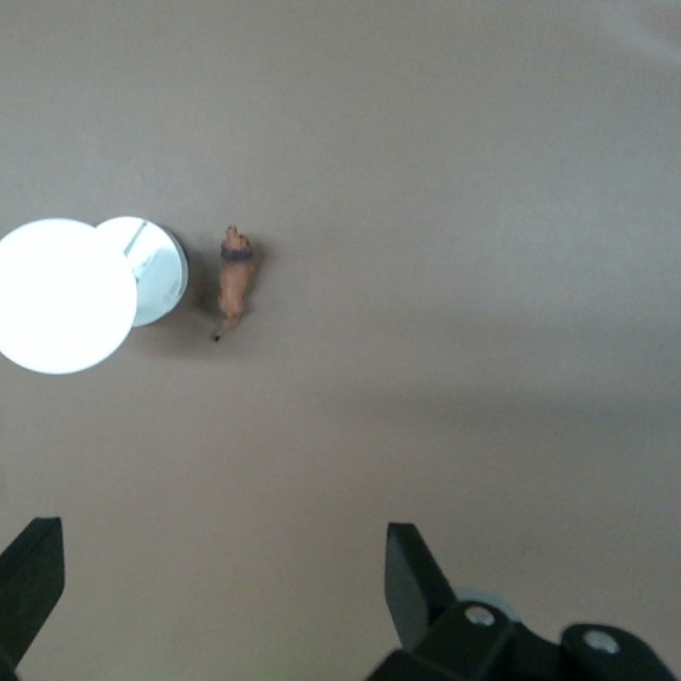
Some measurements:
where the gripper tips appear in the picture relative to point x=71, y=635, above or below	above
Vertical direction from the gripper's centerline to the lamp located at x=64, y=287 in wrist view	up
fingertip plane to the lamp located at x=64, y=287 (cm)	25.3
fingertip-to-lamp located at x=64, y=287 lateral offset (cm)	left by 13.6
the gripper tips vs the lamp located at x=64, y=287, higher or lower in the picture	lower
